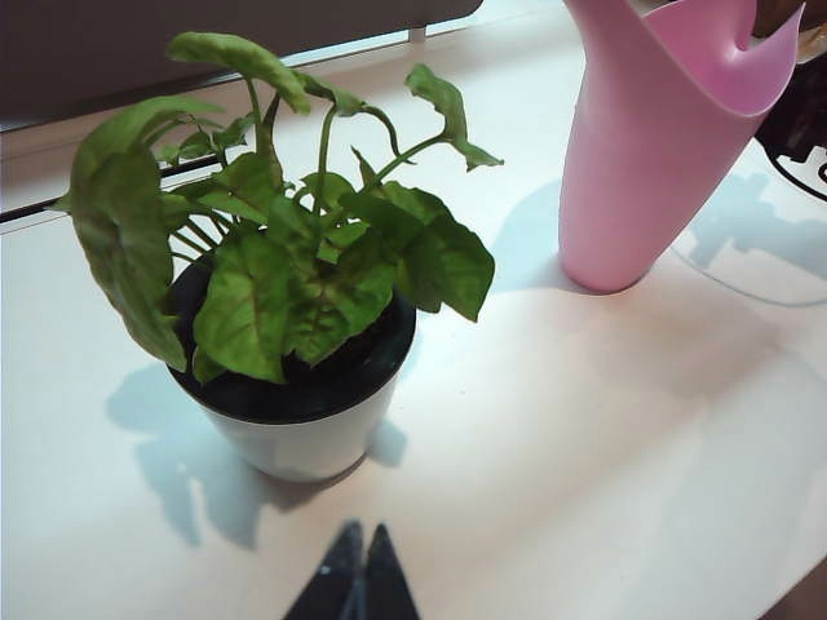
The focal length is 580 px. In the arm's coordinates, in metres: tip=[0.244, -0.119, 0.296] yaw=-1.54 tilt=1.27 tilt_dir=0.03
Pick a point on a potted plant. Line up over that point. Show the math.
Potted plant: at (291, 277)
Where the gripper would land: below the image
Gap right in the image ≈ -0.042 m
Gap up in the image ≈ 0.128 m
Image right, in the arm's axes = (cos(yaw), sin(yaw)) = (cos(-1.54), sin(-1.54)) = (0.031, -1.000)
Image up, in the arm's axes = (-sin(yaw), cos(yaw)) = (1.000, 0.031)
Move = gap right * image right + gap up * image up = -0.042 * (0.031, -1.000) + 0.128 * (1.000, 0.031) = (0.127, 0.046) m
Goal = tip + move = (0.244, -0.119) + (0.127, 0.046) = (0.371, -0.073) m
Length of the move = sqrt(0.127^2 + 0.046^2) = 0.135 m
Lined up to begin with (within 0.02 m)? 0.135 >= 0.02, so no
